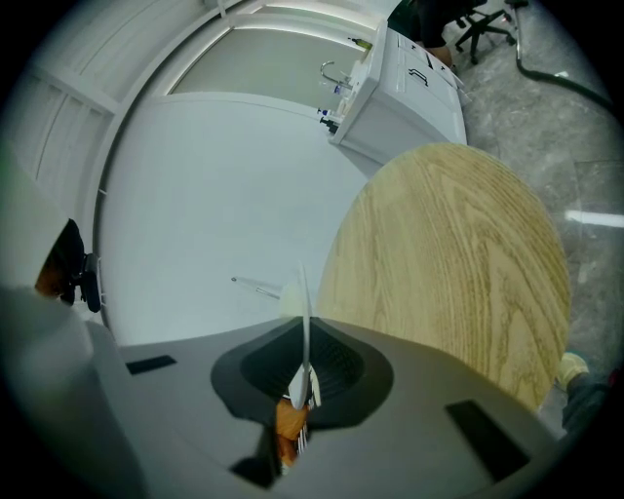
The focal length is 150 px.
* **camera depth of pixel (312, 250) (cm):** 89.9
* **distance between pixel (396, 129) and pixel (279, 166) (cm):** 66.8
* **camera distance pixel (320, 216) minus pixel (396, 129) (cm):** 33.9
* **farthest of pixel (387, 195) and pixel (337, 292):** pixel (337, 292)
